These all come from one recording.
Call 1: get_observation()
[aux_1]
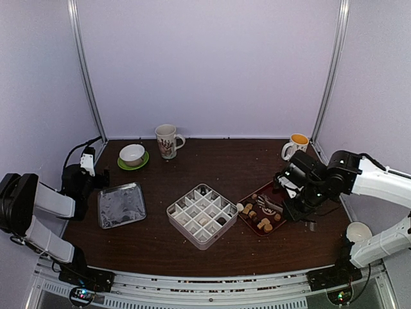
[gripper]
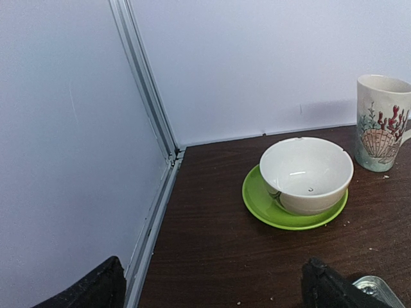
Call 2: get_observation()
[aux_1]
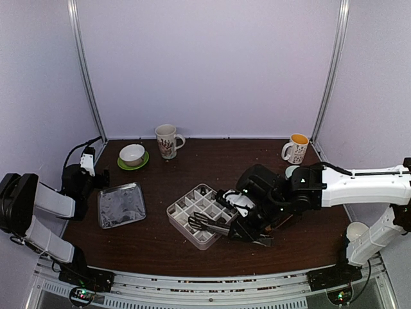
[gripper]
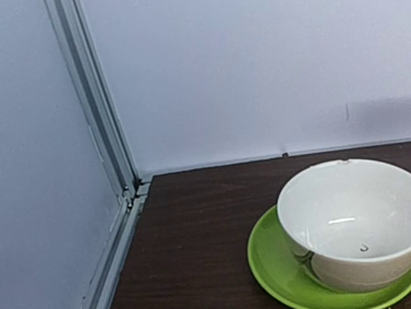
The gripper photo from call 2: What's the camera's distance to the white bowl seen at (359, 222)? 288 mm.
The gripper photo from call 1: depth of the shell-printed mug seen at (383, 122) 231 mm.
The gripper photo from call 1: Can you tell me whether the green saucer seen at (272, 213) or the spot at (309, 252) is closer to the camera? The spot at (309, 252).
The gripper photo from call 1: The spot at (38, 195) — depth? 170 mm.
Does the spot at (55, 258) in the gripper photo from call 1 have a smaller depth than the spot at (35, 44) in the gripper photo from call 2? Yes.
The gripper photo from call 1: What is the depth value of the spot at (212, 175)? 383 mm.
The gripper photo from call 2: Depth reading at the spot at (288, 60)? 440 mm.
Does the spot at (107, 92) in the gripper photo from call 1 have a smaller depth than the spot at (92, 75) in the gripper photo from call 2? Yes.
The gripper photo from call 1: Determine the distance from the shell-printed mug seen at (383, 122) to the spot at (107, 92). 421 mm.
